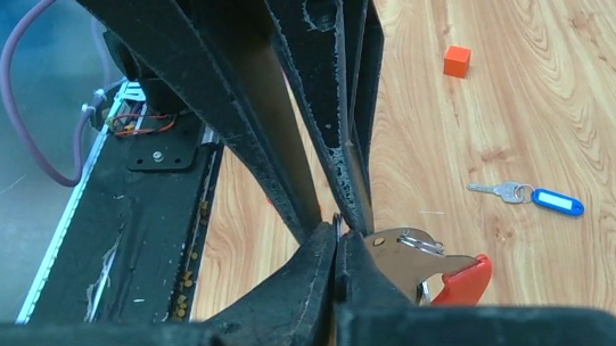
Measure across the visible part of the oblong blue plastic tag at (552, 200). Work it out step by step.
Physical size ≈ 4.9 cm
Opposite edges: (531, 194), (584, 210)
Size in pixels = √((584 - 531)² + (210 - 194)²) = 55 px
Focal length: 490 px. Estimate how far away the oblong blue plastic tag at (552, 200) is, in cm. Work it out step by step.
Distance = focal length · physical size / size in pixels = 490 · 4.9 / 55 = 43.7 cm
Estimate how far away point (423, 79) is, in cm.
57.4
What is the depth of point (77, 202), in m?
0.484
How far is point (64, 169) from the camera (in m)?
0.511
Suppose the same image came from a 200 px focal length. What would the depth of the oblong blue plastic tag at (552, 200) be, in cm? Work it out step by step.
Distance = focal length · physical size / size in pixels = 200 · 4.9 / 55 = 17.8 cm
